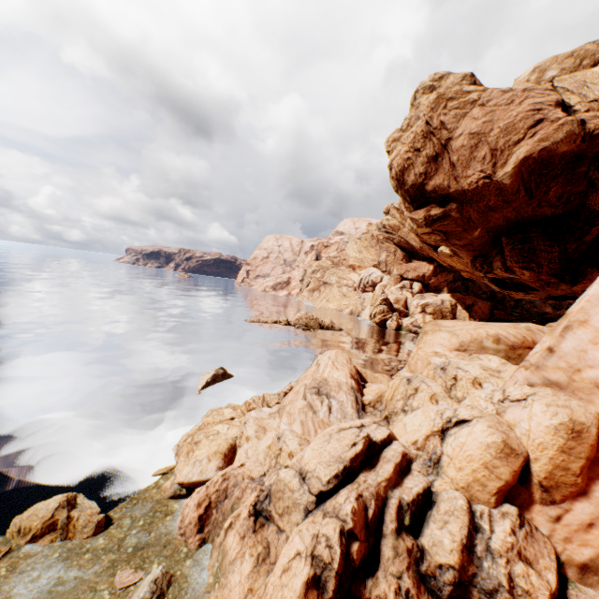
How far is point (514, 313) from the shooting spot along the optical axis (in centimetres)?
6975

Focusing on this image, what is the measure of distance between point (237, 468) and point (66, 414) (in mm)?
12330

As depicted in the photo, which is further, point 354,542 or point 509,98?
point 509,98

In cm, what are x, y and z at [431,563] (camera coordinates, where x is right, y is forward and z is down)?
(269, 607, 536)

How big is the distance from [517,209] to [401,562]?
37305mm

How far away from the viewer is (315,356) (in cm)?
3425

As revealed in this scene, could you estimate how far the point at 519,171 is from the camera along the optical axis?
94.3ft

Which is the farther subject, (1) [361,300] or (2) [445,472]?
(1) [361,300]

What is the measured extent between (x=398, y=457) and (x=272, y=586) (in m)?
3.77

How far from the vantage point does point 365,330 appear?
57.6m

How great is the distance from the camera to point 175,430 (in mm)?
15750

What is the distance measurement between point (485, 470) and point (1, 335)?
36.5 meters

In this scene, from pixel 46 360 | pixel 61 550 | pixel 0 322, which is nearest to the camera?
pixel 61 550

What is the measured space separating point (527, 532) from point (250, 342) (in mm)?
32121

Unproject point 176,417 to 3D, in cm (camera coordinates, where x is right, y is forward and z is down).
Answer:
(-697, 1697, 671)

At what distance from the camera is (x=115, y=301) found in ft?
168

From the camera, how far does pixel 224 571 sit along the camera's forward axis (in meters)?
7.06

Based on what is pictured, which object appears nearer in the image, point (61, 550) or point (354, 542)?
point (354, 542)

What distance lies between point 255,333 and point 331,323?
17225 millimetres

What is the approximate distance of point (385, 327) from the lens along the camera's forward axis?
64.2 meters

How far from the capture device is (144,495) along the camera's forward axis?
36.5ft

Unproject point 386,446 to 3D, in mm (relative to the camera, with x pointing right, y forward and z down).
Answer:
(2306, 7977, 3926)

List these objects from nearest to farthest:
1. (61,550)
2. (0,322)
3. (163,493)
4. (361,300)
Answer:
(61,550), (163,493), (0,322), (361,300)
